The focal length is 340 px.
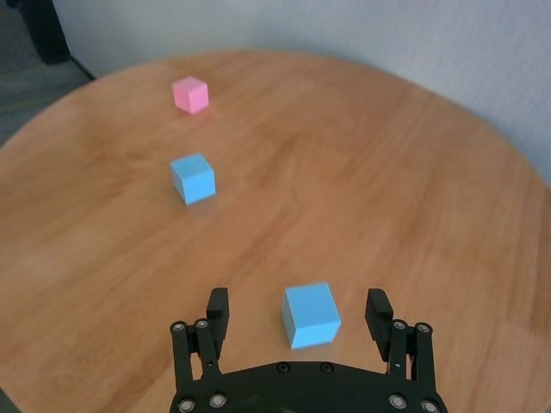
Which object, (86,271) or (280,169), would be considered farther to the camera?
(280,169)

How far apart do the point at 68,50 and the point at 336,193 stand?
2433 mm

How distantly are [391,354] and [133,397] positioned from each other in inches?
6.37

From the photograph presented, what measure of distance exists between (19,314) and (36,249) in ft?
0.190

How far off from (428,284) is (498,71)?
1.112 ft

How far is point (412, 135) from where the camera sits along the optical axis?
0.427 meters

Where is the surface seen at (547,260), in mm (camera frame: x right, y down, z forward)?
(242, 46, 299)

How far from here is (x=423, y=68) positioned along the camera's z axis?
0.515m

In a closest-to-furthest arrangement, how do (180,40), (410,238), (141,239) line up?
(141,239)
(410,238)
(180,40)

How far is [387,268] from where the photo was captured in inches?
11.11

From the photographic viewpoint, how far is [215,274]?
26.7 centimetres

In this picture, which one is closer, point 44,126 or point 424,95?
point 44,126

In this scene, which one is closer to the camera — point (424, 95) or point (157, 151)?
point (157, 151)

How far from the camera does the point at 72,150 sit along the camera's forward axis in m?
0.361

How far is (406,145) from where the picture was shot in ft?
1.348

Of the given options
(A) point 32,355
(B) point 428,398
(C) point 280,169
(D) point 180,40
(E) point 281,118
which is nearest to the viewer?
(B) point 428,398

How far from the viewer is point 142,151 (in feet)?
1.207

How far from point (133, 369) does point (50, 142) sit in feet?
0.919

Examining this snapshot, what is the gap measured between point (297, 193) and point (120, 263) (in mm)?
172

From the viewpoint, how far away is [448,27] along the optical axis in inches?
18.25

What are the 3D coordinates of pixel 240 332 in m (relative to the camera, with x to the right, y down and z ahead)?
(-0.024, 0.086, 0.236)

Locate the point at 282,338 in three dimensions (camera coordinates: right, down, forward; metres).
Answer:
(0.005, 0.090, 0.235)

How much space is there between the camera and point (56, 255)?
269mm
